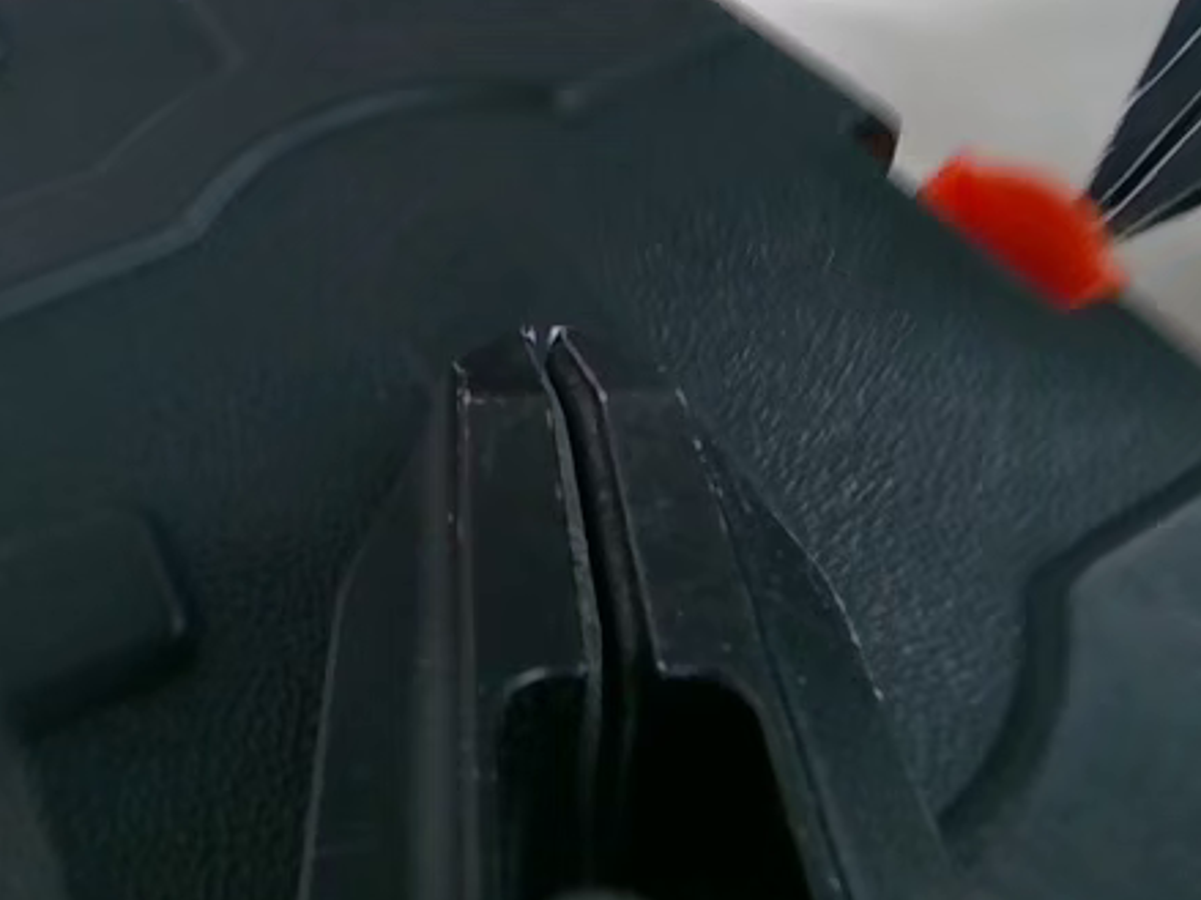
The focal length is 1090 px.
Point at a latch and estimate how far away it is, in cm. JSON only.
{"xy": [1021, 222], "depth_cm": 14.2}
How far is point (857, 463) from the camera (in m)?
0.108
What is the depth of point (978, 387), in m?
0.116
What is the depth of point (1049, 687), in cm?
9.4
